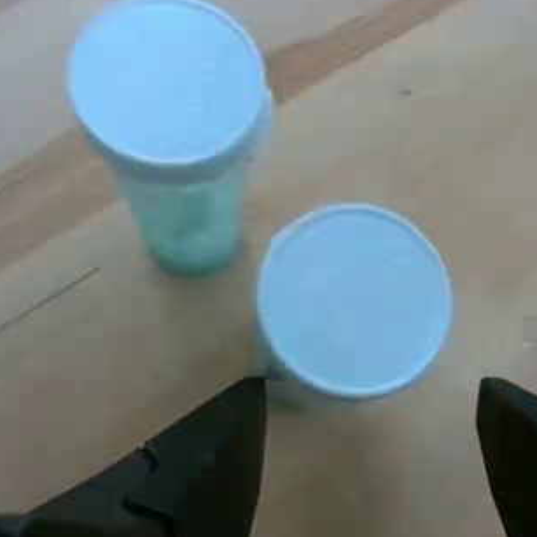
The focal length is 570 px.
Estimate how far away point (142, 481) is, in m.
0.07
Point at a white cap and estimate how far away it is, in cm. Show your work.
Location: (165, 81)
Edges: (69, 88), (266, 88)
Apparent size = 266 - 69 = 197 px
True size ≈ 2.6 cm
Distance from the camera = focal length * true size / apparent size = 570 * 2.6 / 197 = 7.5 cm
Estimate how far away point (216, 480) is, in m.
0.07
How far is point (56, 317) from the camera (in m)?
0.12
